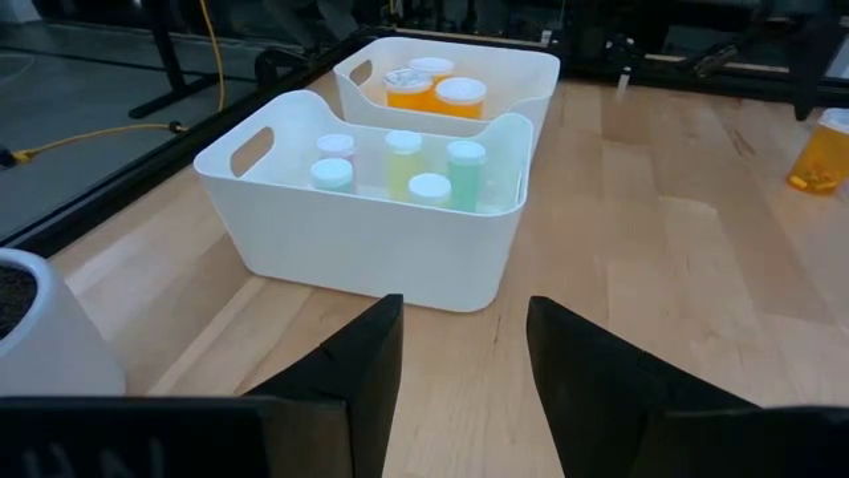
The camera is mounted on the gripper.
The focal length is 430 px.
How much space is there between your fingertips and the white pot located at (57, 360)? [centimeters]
17.5
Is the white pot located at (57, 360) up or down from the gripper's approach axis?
down
